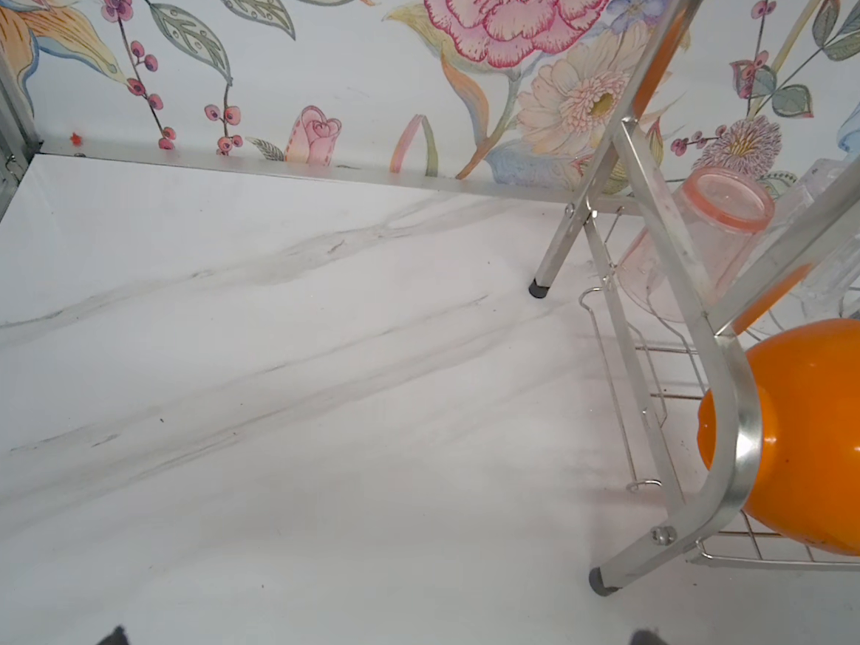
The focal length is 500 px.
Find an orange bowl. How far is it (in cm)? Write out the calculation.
Position in the image: (853, 470)
Endpoints: (844, 553), (849, 319)
Size in pixels = √((849 - 844)² + (553 - 319)²) = 234 px
Actual size ≈ 10.8 cm
Distance from the camera = focal length · actual size / size in pixels = 500 · 10.8 / 234 = 23.1 cm
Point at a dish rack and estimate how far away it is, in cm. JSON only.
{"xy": [705, 525], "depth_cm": 22.1}
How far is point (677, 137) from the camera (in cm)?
51.9
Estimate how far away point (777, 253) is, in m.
0.189
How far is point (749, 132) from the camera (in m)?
0.521
